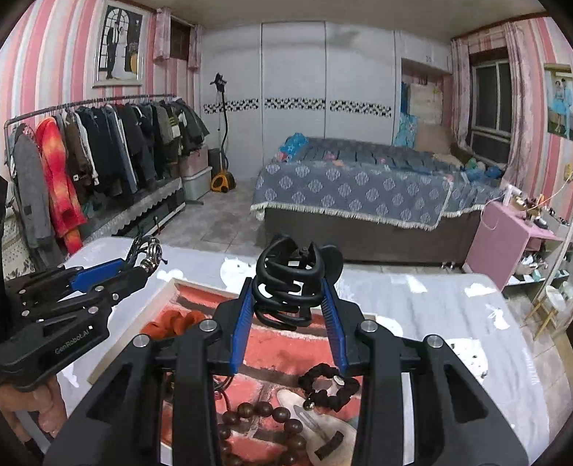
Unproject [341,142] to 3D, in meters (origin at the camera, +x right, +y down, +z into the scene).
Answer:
(0.741, -1.225, 2.839)

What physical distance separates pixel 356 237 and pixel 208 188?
230.3cm

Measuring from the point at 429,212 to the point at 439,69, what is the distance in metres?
2.748

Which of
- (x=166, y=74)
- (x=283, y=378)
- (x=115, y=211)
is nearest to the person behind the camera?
(x=283, y=378)

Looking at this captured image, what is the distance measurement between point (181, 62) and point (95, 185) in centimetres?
244.0

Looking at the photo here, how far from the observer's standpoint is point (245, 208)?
2535 millimetres

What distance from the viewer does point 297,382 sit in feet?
0.751

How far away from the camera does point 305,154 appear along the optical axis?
238.0cm

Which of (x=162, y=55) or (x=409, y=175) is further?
(x=162, y=55)

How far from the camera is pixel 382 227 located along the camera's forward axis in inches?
54.58

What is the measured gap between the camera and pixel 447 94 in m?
2.288

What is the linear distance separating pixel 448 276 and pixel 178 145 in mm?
2309

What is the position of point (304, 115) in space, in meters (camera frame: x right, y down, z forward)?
(0.252, -1.663, 2.907)

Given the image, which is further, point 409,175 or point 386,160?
point 386,160

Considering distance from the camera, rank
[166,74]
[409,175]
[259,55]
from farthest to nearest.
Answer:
[259,55], [166,74], [409,175]

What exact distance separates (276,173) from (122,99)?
5.190 feet

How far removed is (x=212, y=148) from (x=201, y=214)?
1406mm

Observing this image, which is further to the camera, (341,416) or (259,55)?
(259,55)

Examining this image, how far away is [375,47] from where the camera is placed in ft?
7.209

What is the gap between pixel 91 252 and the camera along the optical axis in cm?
43.4

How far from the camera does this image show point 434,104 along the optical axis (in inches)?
97.90

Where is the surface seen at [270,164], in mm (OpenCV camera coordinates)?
(-102, -423, 1359)

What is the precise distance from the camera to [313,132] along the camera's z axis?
9.871ft
